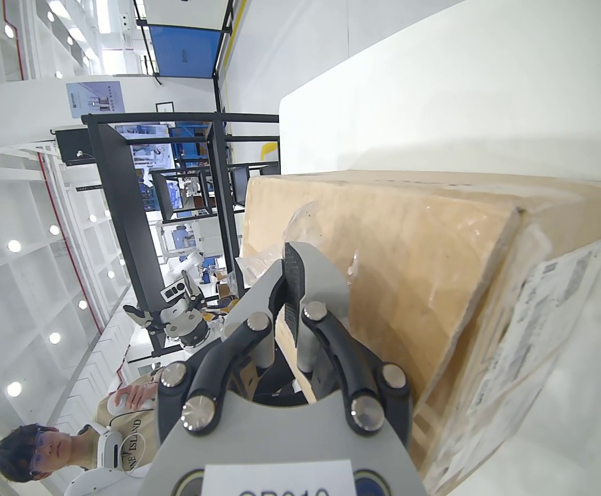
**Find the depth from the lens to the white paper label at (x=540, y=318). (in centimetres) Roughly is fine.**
approximately 9 cm

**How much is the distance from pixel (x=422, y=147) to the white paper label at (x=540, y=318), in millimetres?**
approximately 204 mm

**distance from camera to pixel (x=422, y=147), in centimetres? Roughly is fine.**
approximately 24 cm

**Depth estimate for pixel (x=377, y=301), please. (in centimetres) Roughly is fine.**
approximately 10 cm

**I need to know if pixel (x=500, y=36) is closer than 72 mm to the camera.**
no

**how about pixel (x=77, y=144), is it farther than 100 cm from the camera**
yes

